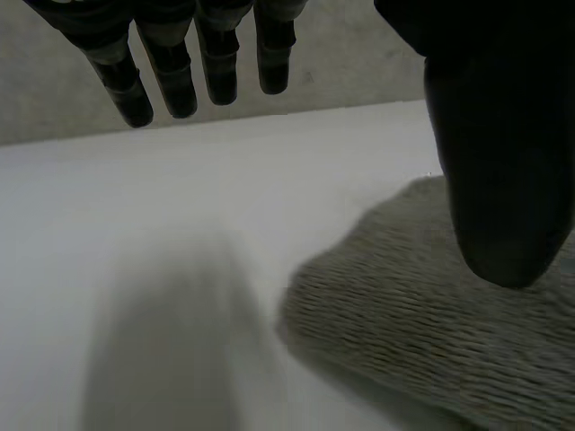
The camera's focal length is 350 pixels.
Tell me the distance from the camera to the spot at (x=17, y=57). A rough figure will do.
544 millimetres
Distance to the spot at (x=288, y=118) exceeds distance to the spot at (x=46, y=86) by how much? A rough figure will do.
139 millimetres
Give me the direct distance from the spot at (x=288, y=118) to the spot at (x=301, y=122). A rough figure will do.
43 millimetres
